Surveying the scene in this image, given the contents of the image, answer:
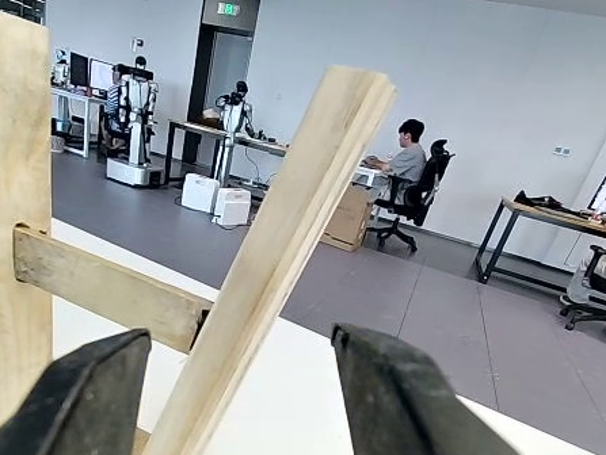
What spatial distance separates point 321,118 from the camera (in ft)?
0.437

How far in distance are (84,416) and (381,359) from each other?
0.171 feet

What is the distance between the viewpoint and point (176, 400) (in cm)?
14.9

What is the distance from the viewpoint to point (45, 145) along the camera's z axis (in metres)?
0.178

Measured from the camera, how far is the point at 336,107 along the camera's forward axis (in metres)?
0.132

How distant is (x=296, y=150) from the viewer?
0.136 meters

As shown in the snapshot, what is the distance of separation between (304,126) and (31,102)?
117 mm

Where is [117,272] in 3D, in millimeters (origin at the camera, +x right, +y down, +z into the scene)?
(-78, 19, 164)

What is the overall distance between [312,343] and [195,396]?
28.6cm

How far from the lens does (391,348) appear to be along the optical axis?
7.9 cm

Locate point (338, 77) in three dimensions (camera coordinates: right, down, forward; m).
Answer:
(0.010, -0.043, 0.132)

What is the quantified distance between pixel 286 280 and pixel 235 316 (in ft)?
0.073

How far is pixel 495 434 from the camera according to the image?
6.0 centimetres

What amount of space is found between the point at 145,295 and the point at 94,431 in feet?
0.346

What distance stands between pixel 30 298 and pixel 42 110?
87 mm

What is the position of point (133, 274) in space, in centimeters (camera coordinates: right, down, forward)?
(-7.1, 1.9, 16.4)

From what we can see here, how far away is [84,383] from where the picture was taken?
0.062 metres

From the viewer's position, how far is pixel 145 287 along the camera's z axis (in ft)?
0.533
